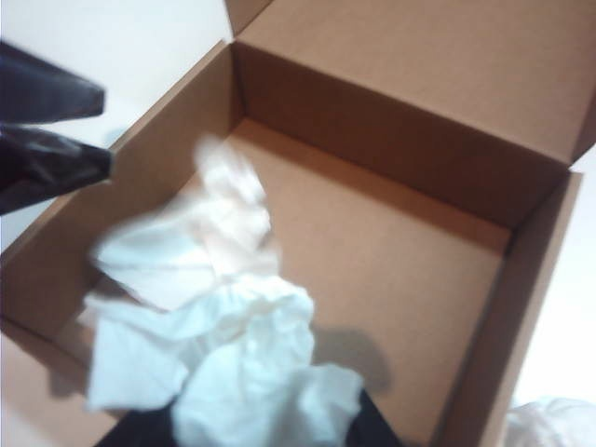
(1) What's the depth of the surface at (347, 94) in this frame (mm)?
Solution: It's 234 mm away.
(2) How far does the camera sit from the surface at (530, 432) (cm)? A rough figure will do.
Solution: Looks like 18 cm.
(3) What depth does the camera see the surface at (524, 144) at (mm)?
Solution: It's 203 mm away.
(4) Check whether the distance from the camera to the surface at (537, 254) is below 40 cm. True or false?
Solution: true
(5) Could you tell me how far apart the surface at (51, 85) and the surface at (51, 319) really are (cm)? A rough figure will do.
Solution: 14 cm
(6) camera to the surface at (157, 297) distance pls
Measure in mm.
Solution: It's 208 mm away.
